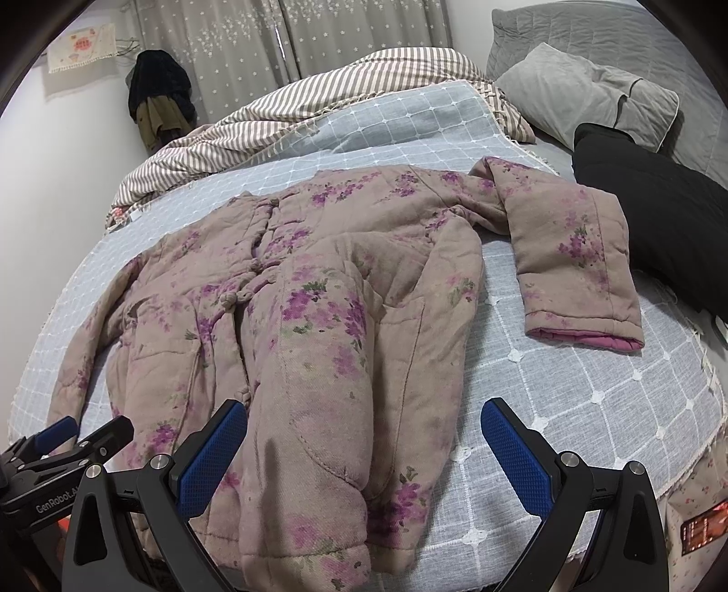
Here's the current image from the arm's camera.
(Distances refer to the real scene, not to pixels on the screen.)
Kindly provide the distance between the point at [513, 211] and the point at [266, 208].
39.1 centimeters
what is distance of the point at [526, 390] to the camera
20.9 centimeters
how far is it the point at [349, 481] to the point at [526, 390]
17.7 centimeters
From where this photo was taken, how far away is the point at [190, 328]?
24.5 centimeters
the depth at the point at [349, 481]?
11.0 centimeters
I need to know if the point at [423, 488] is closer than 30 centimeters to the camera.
yes
